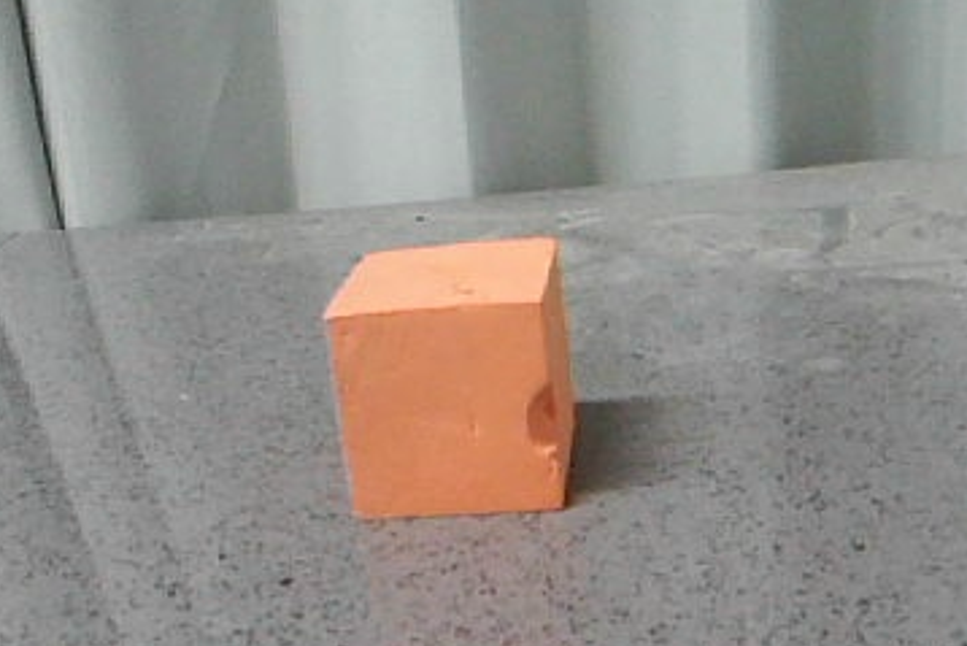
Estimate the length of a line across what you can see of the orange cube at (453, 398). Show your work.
Real size ~ 8.0 cm
Endpoints: (439, 248), (464, 512)
Size in pixels = sqrt((464 - 439)**2 + (512 - 248)**2) = 265 px
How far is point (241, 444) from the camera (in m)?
0.437
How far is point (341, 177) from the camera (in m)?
0.737
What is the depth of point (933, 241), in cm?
57.4
